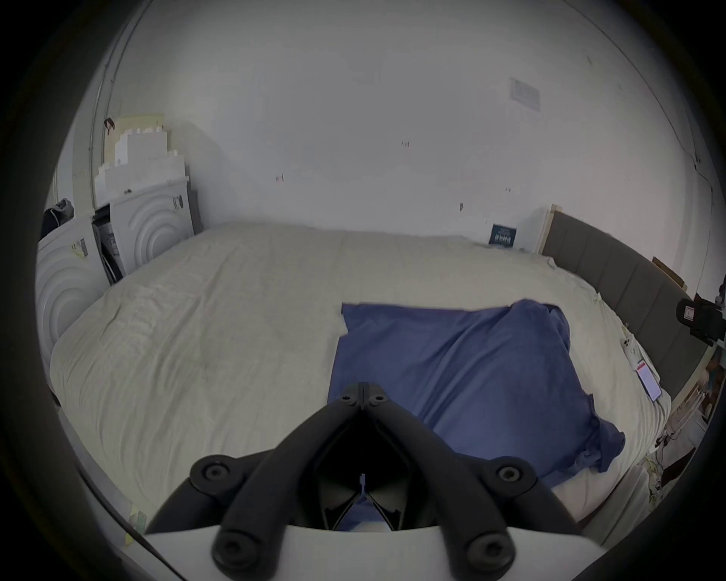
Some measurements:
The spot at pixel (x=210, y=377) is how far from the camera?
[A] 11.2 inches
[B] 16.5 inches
[A] 11.2 inches
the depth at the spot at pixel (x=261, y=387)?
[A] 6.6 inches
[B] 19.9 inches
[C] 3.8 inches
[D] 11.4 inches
[D] 11.4 inches
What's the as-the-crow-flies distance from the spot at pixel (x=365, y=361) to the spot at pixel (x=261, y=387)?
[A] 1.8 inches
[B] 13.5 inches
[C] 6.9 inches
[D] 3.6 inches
[C] 6.9 inches
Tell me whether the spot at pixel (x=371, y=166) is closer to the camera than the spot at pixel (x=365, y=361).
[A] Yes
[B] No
[B] No
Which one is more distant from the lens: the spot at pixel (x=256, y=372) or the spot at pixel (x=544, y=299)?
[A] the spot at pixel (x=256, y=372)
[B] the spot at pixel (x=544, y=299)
[B] the spot at pixel (x=544, y=299)
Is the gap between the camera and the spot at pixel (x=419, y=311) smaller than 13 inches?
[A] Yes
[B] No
[B] No
